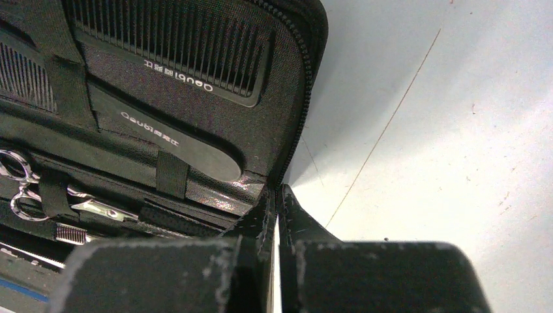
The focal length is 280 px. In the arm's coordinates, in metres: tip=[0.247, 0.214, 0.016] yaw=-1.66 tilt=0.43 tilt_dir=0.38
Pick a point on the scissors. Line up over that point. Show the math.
Scissors: pixel (25, 176)
Where the gripper would land: (278, 189)
Gap right in the picture ~ -0.158 m
Gap up in the picture ~ -0.005 m (measured in the arm's xy plane; from this camera angle, the point appears above the landing spot)
Picture right, in the arm's axes = (cos(yaw), sin(yaw)) = (cos(-1.66), sin(-1.66)) = (-0.089, -0.996)
Picture up, in the arm's axes = (-sin(yaw), cos(yaw)) = (0.996, -0.089)
Move = gap right * picture right + gap up * picture up = -0.158 * (-0.089, -0.996) + (-0.005) * (0.996, -0.089) = (0.009, 0.158) m
New position = tip + move = (0.247, 0.214) + (0.009, 0.158) = (0.256, 0.372) m
Length of the move = sqrt(0.009**2 + 0.158**2) = 0.158 m
Lined up before moving (within 0.02 m)? 0.158 >= 0.02, so no
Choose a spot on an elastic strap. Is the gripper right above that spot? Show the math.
Elastic strap: pixel (51, 35)
Where the gripper would land: (278, 189)
Gap right in the picture ~ -0.093 m
Gap up in the picture ~ 0.076 m
Picture right, in the arm's axes = (cos(yaw), sin(yaw)) = (cos(-1.66), sin(-1.66)) = (-0.089, -0.996)
Picture up, in the arm's axes = (-sin(yaw), cos(yaw)) = (0.996, -0.089)
Move = gap right * picture right + gap up * picture up = -0.093 * (-0.089, -0.996) + 0.076 * (0.996, -0.089) = (0.084, 0.086) m
New position = tip + move = (0.247, 0.214) + (0.084, 0.086) = (0.331, 0.300) m
Length of the move = sqrt(0.084**2 + 0.086**2) = 0.120 m
Lined up (within 0.02 m)? 0.120 >= 0.02, so no
